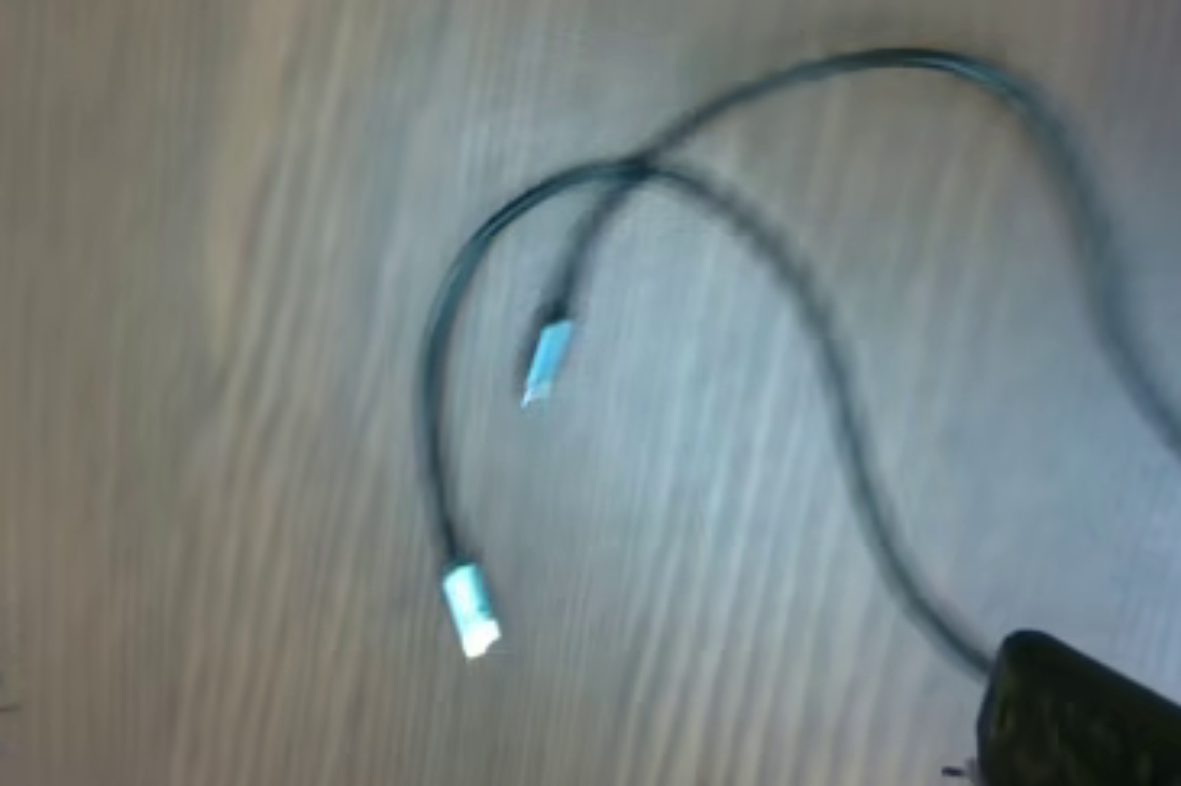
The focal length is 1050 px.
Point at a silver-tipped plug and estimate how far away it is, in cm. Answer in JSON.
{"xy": [470, 606], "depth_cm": 35.2}
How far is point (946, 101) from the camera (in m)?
0.286
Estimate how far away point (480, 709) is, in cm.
36.2
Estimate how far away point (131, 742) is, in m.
0.409
